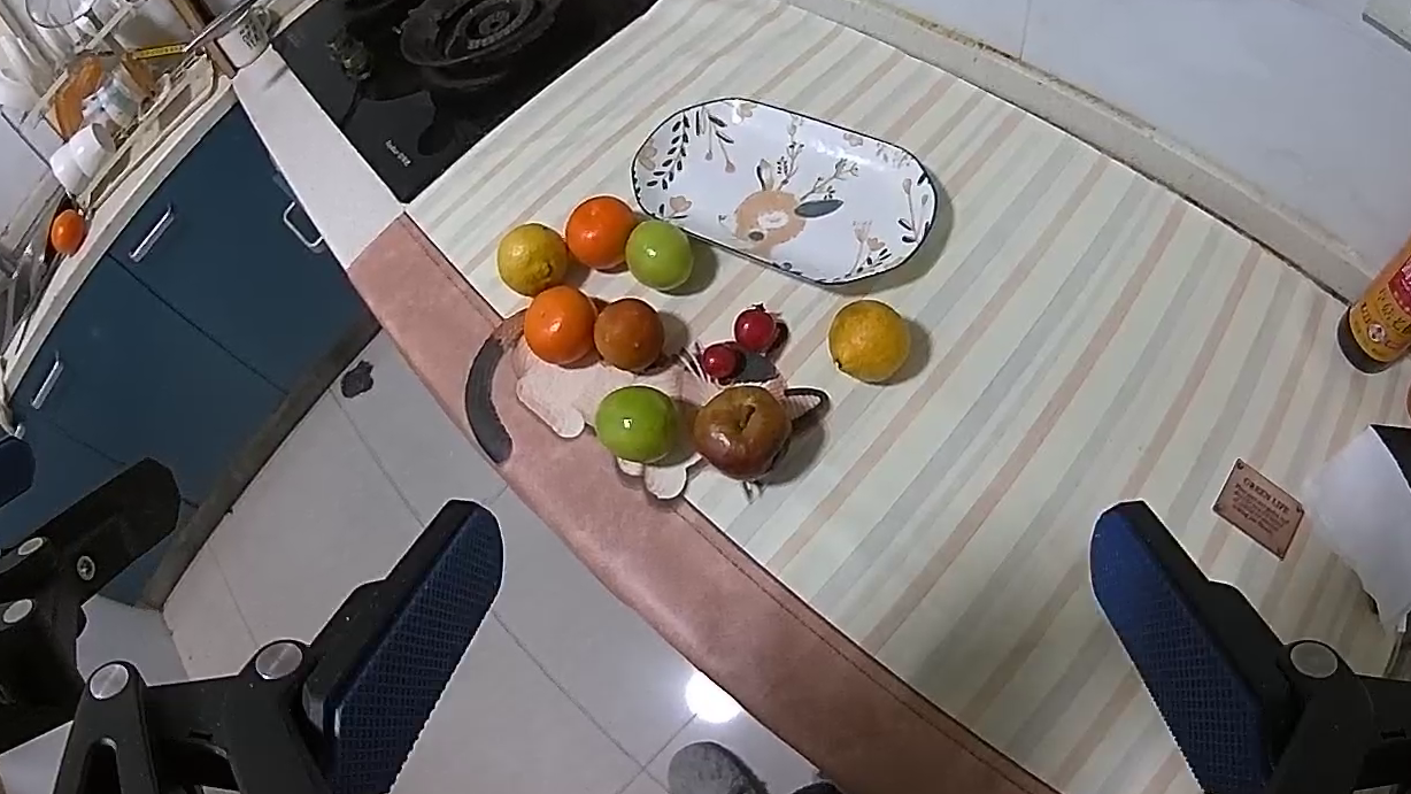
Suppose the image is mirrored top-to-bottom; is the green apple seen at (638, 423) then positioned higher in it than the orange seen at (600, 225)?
Yes
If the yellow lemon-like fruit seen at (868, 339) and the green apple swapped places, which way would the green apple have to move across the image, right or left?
Right
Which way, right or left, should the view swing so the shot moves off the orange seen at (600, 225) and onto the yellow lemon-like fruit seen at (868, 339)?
Right
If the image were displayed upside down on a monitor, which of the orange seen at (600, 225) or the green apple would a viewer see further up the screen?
The green apple
